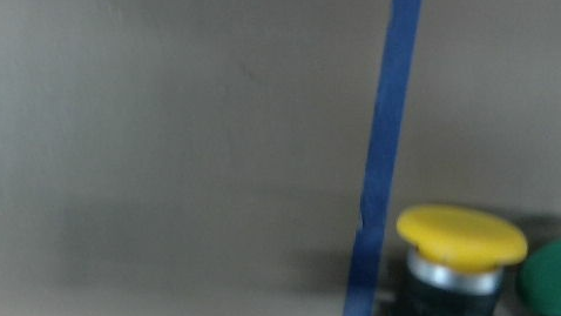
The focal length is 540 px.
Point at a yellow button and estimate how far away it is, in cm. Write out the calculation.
Position in the image: (466, 240)
Edges: (397, 226), (526, 253)
Apparent size = sqrt((526 - 397)^2 + (253 - 226)^2) = 132 px
Real size: about 4.3 cm
Depth = focal length * real size / apparent size = 540 * 4.3 / 132 = 17.6 cm
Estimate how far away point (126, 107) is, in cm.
19.6
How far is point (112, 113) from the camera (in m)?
0.197
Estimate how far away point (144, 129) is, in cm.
19.7
